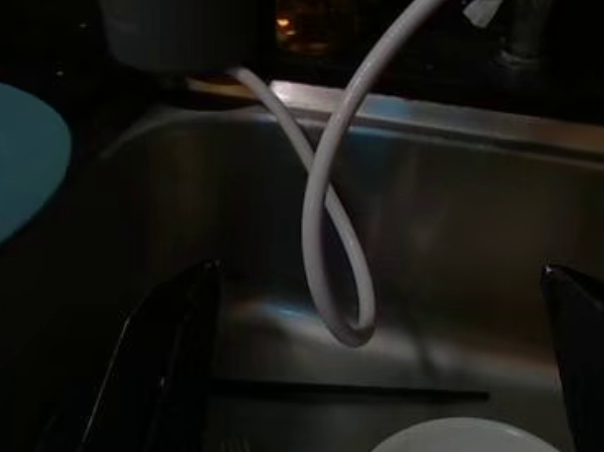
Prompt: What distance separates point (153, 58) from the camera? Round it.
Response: Roughly 43 centimeters from the viewpoint.

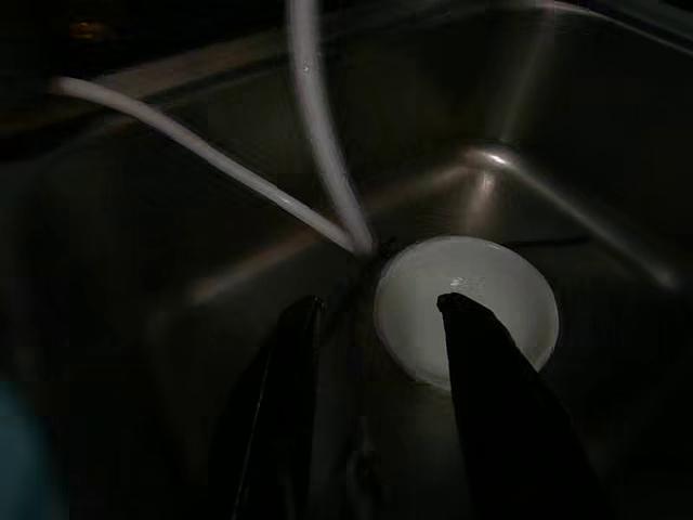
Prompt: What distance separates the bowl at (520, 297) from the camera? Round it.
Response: Roughly 37 centimeters from the viewpoint.

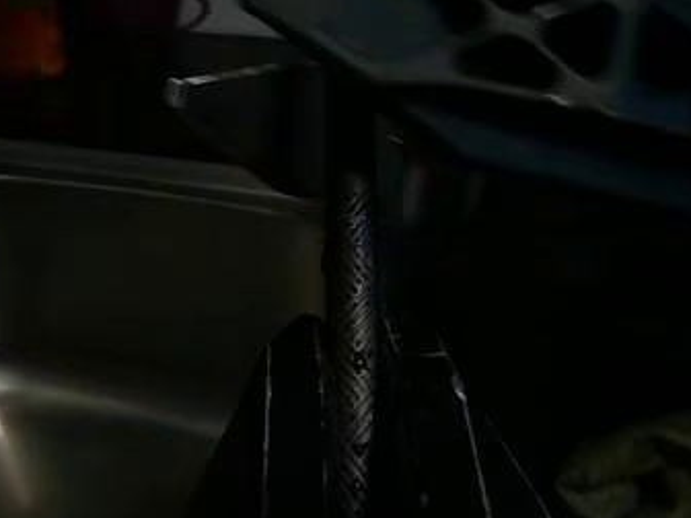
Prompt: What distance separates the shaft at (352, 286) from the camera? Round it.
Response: Roughly 9 centimeters from the viewpoint.

